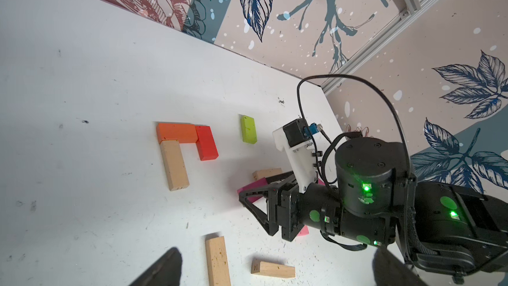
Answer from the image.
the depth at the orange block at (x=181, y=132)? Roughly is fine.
Depth: 13 inches.
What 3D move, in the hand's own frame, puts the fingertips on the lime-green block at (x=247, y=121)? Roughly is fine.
You'd move 3 inches left, 3 inches down and 14 inches forward.
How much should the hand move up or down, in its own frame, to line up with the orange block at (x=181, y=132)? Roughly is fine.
The up/down move of the end effector in its own frame that lines it up with the orange block at (x=181, y=132) is 2 inches down.
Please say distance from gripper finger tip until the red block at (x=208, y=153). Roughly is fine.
11 inches in a straight line.
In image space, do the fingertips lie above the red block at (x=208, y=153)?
No.
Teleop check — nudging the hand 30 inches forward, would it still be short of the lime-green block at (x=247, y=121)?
no
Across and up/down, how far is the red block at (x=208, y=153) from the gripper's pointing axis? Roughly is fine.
The sideways and vertical offset from the gripper's axis to the red block at (x=208, y=153) is 5 inches left and 3 inches down.
